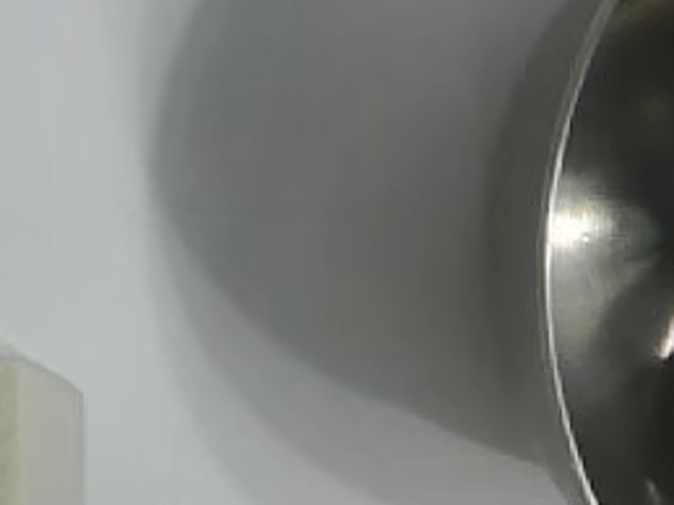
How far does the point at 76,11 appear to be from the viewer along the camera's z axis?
1.066ft

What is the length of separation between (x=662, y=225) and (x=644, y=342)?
0.108ft

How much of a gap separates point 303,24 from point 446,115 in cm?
4.7

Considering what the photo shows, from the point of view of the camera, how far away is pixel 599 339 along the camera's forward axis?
36.7 centimetres

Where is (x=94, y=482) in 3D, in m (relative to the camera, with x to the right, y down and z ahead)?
(-0.059, 0.056, 0.333)

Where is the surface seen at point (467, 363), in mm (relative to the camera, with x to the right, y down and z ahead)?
(35, 30, 367)

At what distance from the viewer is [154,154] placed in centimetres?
33.4

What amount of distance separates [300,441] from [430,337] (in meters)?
0.04

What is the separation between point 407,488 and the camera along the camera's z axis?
1.191 ft

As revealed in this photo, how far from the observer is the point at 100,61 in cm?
32.8

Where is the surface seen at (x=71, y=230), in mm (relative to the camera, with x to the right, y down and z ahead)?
(-64, -6, 328)

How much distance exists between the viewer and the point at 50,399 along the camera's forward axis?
0.32 meters

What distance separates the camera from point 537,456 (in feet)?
1.25

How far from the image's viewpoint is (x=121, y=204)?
1.087 feet

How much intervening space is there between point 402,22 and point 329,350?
0.09 meters

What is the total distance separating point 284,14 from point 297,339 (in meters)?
0.08

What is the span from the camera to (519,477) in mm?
374

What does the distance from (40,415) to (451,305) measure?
112 mm
